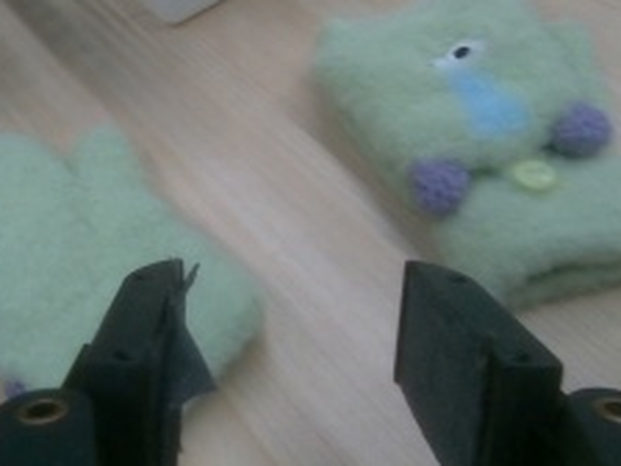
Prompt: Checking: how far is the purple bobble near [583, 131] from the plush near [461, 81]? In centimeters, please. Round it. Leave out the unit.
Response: 4

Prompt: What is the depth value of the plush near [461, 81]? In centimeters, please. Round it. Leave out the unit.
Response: 17

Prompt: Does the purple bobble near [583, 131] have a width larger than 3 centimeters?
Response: no

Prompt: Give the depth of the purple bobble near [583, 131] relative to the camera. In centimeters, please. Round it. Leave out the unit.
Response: 16

